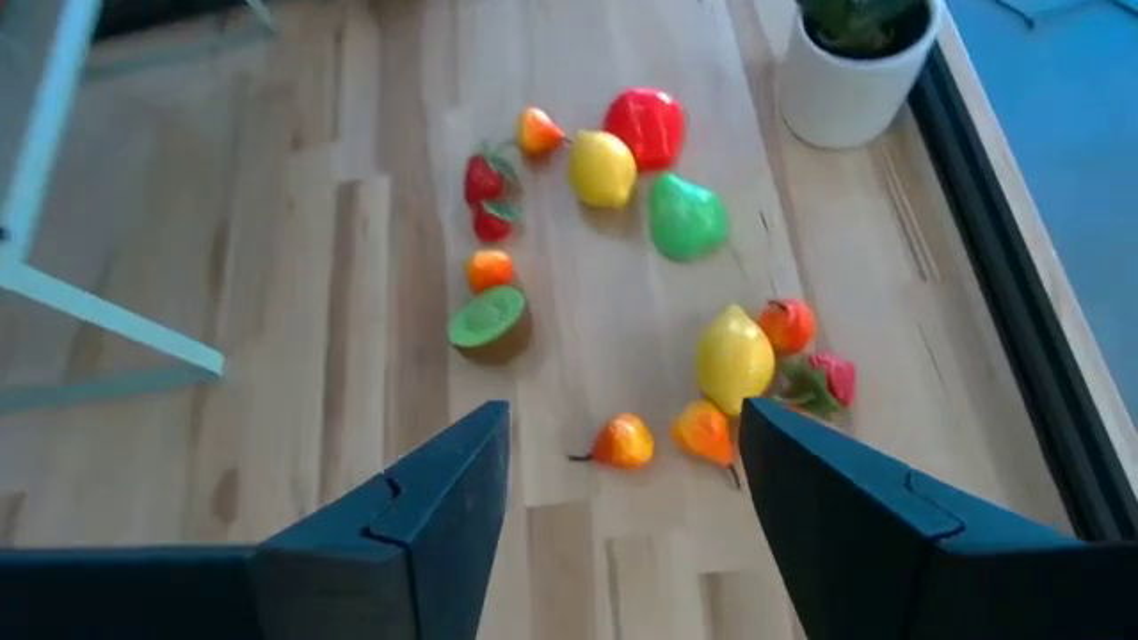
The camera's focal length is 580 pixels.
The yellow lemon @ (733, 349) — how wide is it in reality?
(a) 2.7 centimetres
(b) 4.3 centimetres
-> b
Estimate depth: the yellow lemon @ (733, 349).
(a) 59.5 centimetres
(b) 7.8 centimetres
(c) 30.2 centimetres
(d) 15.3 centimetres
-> c
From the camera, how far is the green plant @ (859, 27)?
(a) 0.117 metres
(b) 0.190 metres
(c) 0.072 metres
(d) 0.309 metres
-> d
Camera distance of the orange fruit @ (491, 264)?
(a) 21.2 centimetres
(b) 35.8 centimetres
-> b
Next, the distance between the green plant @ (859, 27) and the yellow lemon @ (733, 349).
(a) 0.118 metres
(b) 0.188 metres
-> b
